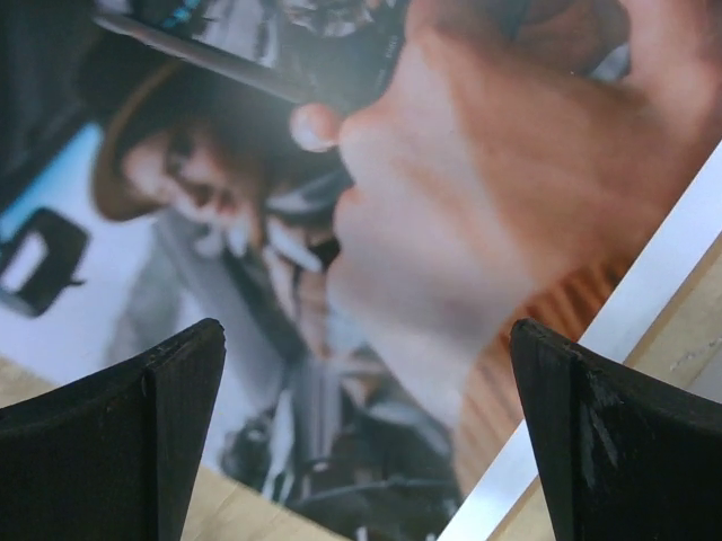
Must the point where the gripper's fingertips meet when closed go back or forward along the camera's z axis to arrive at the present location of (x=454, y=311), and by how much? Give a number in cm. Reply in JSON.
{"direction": "forward", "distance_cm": 2.8}

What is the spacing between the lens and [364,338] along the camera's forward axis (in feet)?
0.61

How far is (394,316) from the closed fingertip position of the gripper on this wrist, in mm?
34

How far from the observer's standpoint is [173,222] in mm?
189

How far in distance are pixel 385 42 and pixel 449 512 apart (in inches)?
7.13

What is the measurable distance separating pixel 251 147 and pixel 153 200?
0.04 m

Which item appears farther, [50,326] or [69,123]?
[50,326]

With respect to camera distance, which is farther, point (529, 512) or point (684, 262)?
point (529, 512)

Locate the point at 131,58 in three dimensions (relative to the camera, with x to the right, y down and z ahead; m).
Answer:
(-0.081, -0.075, 0.175)

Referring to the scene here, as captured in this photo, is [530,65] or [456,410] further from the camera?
[456,410]

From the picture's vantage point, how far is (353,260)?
17.9cm

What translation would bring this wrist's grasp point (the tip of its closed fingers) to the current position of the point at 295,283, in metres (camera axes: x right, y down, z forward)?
(-0.027, -0.013, 0.037)

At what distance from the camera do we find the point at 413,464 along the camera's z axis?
0.20m

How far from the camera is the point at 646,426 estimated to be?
7.5cm

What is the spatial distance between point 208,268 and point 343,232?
2.22 inches

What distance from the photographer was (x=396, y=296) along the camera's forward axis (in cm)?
18.0

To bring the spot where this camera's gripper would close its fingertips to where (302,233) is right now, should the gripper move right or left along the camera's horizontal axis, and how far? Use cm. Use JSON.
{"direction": "left", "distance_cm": 2.3}

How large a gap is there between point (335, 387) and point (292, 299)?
1.55 inches

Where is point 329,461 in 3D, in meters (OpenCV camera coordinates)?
(-0.013, 0.080, 0.204)

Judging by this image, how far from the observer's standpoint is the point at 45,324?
8.44 inches

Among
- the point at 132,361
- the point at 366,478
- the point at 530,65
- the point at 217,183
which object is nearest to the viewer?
the point at 132,361

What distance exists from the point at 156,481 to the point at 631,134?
0.533 ft

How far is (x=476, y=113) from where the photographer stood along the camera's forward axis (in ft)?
0.52

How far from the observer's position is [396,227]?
0.17 metres

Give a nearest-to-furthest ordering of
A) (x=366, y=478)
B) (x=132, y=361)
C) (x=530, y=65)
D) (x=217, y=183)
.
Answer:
1. (x=132, y=361)
2. (x=530, y=65)
3. (x=217, y=183)
4. (x=366, y=478)

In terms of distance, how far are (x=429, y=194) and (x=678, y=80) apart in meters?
0.08

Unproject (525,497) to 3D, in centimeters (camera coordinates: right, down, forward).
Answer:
(6.7, 9.3, 19.6)
